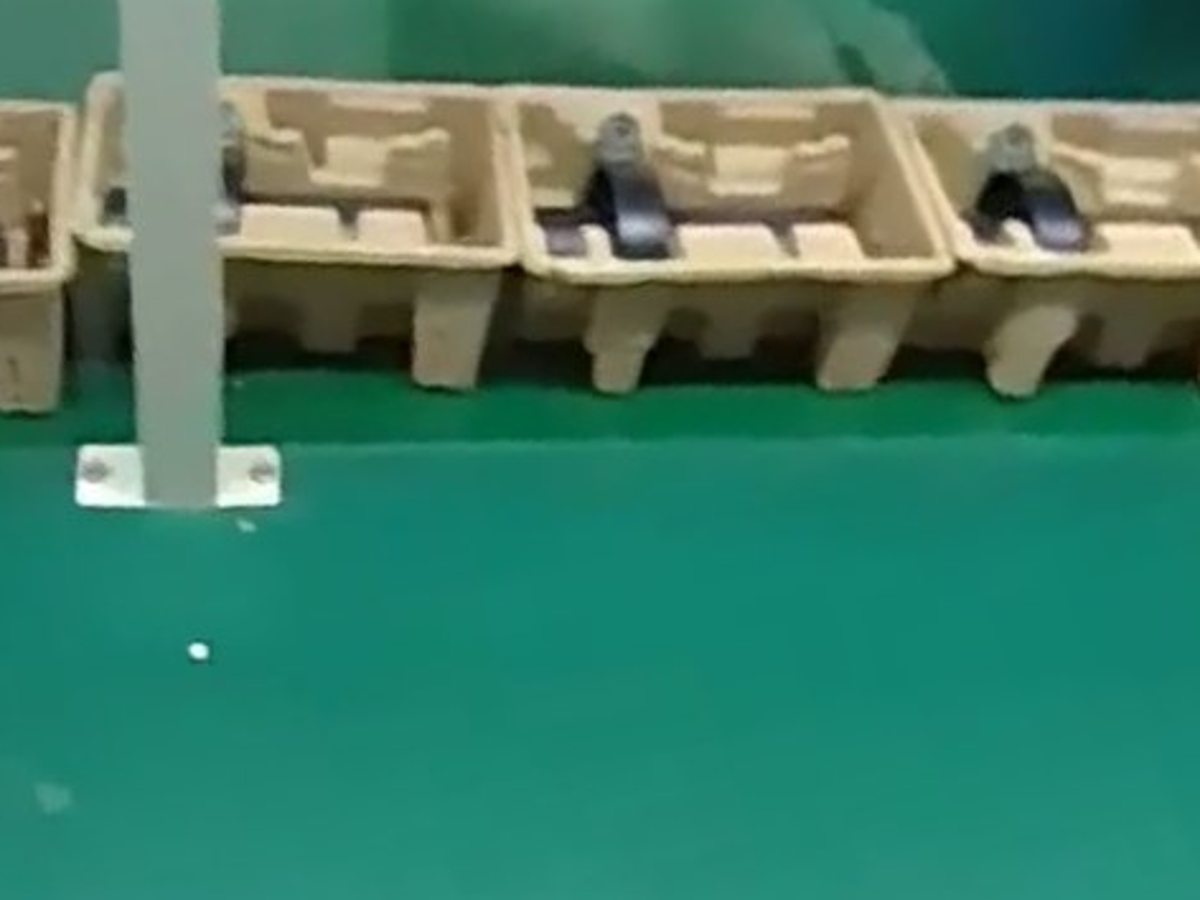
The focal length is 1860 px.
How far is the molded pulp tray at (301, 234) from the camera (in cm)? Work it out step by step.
Edges: (73, 231), (515, 231)
True size ≈ 24.1 cm
Size in pixels = 515 − 73 = 442 px
Distance from the camera = focal length × true size / size in pixels = 1860 × 24.1 / 442 = 101.4 cm
